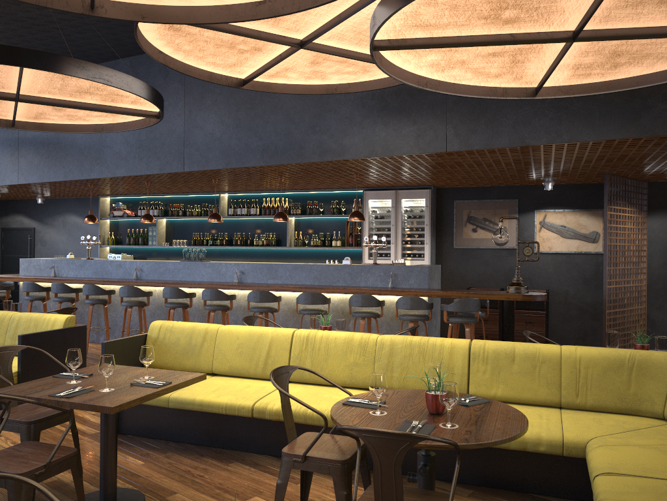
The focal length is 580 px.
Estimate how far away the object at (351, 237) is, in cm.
1032.2
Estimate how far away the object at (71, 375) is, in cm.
376.9
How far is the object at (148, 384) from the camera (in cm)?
358.1
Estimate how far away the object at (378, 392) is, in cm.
299.2
